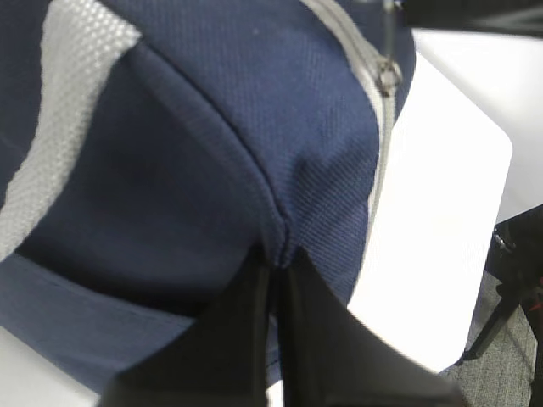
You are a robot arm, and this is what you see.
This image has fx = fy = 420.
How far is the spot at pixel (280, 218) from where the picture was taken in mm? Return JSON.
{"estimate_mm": 102}
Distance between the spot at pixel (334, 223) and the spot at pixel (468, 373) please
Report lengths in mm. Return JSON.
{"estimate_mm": 1348}
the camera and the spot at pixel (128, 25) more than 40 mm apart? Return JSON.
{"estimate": true}
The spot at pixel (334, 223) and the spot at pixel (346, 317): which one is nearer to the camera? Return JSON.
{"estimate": "spot at pixel (346, 317)"}
